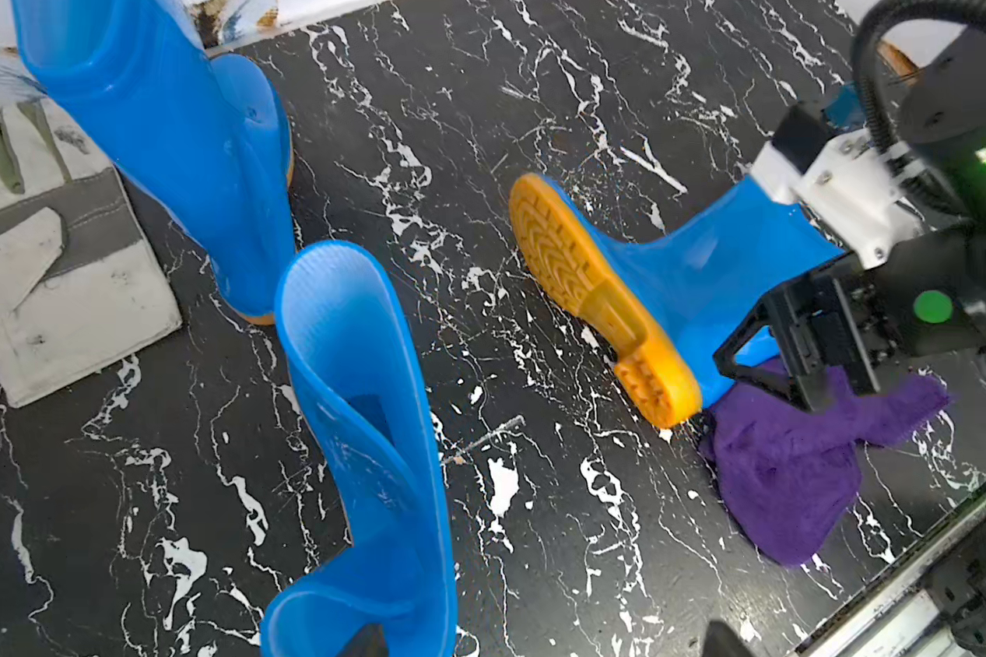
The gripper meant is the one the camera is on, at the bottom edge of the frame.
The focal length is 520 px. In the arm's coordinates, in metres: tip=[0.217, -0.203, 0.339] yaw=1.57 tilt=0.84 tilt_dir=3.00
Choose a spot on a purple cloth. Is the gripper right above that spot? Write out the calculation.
Purple cloth: at (779, 453)
Going straight down, the gripper lands at: (482, 590)
Error right in the picture ≈ 0.237 m
Error up in the picture ≈ 0.097 m
Picture right, in the arm's axes = (cos(yaw), sin(yaw)) = (cos(1.57), sin(1.57)) = (0.001, 1.000)
Picture up, in the arm's axes = (-sin(yaw), cos(yaw)) = (-1.000, 0.001)
Move = error right × picture right + error up × picture up = 0.237 × (0.001, 1.000) + 0.097 × (-1.000, 0.001) = (-0.097, 0.237) m
Goal = tip + move = (0.217, -0.203) + (-0.097, 0.237) = (0.120, 0.034) m
Length of the move = √((-0.097)² + 0.237²) = 0.256 m
Lined up (within 0.02 m)? 0.256 ≥ 0.02, so no
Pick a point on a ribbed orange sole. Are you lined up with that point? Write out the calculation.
Ribbed orange sole: at (577, 278)
Going straight down, the gripper lands at: (482, 590)
Error right in the picture ≈ 0.063 m
Error up in the picture ≈ 0.219 m
Picture right, in the arm's axes = (cos(yaw), sin(yaw)) = (cos(1.57), sin(1.57)) = (0.001, 1.000)
Picture up, in the arm's axes = (-sin(yaw), cos(yaw)) = (-1.000, 0.001)
Move = error right × picture right + error up × picture up = 0.063 × (0.001, 1.000) + 0.219 × (-1.000, 0.001) = (-0.219, 0.063) m
Goal = tip + move = (0.217, -0.203) + (-0.219, 0.063) = (-0.002, -0.140) m
Length of the move = √((-0.219)² + 0.063²) = 0.228 m
Lined up (within 0.02 m)? 0.228 ≥ 0.02, so no
